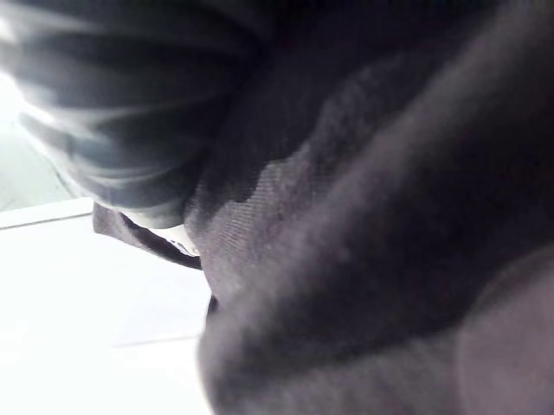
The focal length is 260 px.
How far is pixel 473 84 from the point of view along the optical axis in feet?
0.18

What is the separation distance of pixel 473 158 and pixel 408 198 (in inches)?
0.63

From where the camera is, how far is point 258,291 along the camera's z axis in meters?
0.09

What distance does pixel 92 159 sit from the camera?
0.07 meters

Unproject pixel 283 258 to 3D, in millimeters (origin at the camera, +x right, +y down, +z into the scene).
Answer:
(4, 13, 84)

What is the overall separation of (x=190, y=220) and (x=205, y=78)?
0.04 m

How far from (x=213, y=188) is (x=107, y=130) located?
0.086 ft

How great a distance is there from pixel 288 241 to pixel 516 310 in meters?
0.06

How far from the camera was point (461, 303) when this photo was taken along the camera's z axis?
69 mm

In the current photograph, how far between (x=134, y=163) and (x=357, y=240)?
6.0cm

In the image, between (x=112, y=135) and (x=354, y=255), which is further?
(x=354, y=255)

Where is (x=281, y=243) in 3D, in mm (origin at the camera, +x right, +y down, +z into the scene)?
(4, 8, 85)

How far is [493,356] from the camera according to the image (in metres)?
0.07

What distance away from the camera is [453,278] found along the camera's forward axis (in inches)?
2.71

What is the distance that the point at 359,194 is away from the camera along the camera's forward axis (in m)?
0.07

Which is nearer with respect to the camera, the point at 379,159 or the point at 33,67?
the point at 33,67

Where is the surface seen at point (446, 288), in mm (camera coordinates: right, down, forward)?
(47, 19, 70)

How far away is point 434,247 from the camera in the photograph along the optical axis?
0.07m

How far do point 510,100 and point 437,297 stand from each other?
0.164ft

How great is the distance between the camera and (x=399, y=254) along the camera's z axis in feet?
0.23
